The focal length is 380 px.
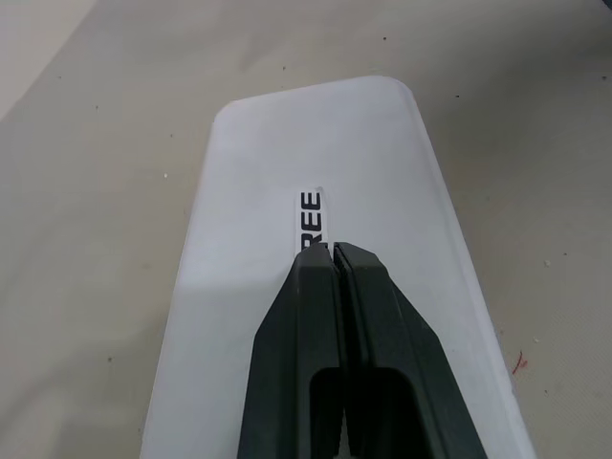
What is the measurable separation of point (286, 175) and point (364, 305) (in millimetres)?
73

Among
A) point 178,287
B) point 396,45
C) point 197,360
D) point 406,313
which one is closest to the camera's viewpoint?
point 406,313

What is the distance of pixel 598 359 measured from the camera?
0.101 m

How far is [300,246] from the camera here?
4.28 inches

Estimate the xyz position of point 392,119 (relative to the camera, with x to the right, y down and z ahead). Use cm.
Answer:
(3.2, -4.0, 13.5)

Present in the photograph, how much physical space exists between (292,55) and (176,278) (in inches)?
6.78

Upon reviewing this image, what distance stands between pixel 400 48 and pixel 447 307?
0.171 m

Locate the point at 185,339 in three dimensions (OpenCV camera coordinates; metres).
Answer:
(-0.032, 0.030, 0.101)

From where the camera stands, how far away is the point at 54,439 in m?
0.118

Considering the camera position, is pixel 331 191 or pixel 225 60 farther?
pixel 225 60

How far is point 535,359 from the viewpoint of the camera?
0.103 m

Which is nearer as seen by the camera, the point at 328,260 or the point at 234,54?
the point at 328,260

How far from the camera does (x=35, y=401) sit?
0.127 m

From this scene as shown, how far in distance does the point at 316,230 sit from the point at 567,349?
7.8 centimetres

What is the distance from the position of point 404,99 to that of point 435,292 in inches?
3.23

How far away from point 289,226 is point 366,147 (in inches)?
1.57

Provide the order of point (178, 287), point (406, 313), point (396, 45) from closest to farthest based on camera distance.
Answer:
point (406, 313) → point (178, 287) → point (396, 45)

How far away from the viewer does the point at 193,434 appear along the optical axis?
8.4cm

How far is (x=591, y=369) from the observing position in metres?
0.100

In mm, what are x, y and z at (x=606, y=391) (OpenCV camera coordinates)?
(78, 42, 96)

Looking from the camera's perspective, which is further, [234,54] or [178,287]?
[234,54]

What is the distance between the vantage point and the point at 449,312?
0.294 feet

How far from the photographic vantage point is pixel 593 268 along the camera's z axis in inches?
4.56
